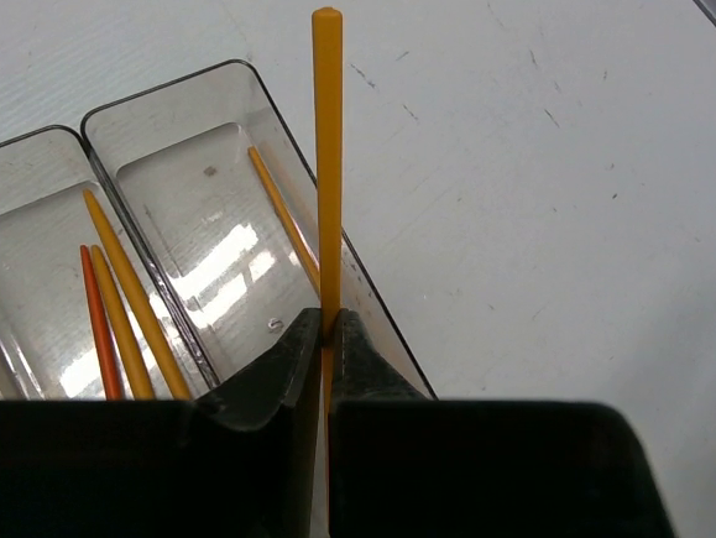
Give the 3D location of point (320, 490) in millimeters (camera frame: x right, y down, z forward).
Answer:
(-4, 25, 55)

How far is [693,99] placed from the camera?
371 mm

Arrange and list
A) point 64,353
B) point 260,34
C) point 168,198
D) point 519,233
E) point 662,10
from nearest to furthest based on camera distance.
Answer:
1. point 64,353
2. point 168,198
3. point 260,34
4. point 519,233
5. point 662,10

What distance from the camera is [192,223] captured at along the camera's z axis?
0.829 ft

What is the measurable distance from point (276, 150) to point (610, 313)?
235mm

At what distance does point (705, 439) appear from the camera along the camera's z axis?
322 mm

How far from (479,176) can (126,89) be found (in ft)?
0.688

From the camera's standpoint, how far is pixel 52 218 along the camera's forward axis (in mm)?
233

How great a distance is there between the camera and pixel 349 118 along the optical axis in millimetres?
288

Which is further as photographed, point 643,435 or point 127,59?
point 643,435

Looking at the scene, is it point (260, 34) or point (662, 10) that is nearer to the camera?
point (260, 34)

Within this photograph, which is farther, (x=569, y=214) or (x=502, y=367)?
(x=569, y=214)

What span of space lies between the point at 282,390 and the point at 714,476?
35.9cm

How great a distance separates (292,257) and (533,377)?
0.161 metres

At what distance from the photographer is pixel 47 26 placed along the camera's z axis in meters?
0.248

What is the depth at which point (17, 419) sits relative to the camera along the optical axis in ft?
0.108

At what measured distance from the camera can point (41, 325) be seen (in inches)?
8.83

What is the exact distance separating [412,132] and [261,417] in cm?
25.7

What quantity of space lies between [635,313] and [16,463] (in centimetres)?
35.7

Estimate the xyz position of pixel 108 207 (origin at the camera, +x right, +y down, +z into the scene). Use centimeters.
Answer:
(-12.5, -3.1, 24.0)

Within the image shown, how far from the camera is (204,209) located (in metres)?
0.256

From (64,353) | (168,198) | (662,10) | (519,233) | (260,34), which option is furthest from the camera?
(662,10)

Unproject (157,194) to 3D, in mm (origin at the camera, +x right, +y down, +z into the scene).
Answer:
(-104, -39, 250)
